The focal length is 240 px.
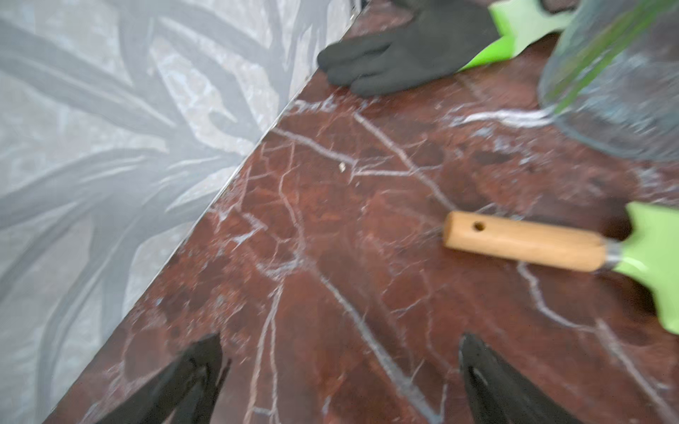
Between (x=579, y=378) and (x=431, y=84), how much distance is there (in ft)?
0.77

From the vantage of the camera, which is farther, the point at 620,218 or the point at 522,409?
the point at 620,218

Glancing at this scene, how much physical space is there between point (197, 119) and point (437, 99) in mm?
244

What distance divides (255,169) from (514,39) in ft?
0.90

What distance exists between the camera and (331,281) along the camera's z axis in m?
0.17

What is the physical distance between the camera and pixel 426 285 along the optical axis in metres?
0.16

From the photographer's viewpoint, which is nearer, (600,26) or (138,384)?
(600,26)

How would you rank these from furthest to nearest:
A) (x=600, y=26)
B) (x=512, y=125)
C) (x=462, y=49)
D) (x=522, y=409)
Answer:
(x=462, y=49), (x=512, y=125), (x=600, y=26), (x=522, y=409)

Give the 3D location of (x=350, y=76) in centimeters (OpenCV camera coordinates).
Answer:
(1.3, -12.8, 24.2)

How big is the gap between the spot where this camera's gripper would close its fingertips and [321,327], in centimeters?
7.1

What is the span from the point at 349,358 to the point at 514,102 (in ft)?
0.78

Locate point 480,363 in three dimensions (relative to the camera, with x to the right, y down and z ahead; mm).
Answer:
(47, 47, 79)

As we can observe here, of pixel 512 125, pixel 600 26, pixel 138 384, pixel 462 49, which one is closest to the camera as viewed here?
pixel 600 26

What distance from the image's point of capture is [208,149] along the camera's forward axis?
26.9cm

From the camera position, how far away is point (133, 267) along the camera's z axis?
0.801ft

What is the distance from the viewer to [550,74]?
187 mm

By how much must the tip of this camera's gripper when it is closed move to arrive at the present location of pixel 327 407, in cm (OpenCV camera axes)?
(-0.6, 6.0, 4.6)

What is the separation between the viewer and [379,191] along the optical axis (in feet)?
0.65

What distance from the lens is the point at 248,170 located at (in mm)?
237

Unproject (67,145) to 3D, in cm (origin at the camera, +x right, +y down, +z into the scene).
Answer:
(-20.2, -4.5, 17.7)

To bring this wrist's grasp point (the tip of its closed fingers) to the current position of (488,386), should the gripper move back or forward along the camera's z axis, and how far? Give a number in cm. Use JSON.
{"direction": "back", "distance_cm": 2.0}

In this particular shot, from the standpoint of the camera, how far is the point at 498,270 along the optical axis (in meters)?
0.15

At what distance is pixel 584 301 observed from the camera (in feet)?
0.46

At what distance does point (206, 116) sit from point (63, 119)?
108 mm

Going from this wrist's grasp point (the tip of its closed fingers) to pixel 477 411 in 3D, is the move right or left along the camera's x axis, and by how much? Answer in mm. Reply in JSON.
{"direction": "right", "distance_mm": 48}

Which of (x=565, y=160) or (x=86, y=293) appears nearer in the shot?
(x=565, y=160)

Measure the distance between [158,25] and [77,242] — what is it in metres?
0.18
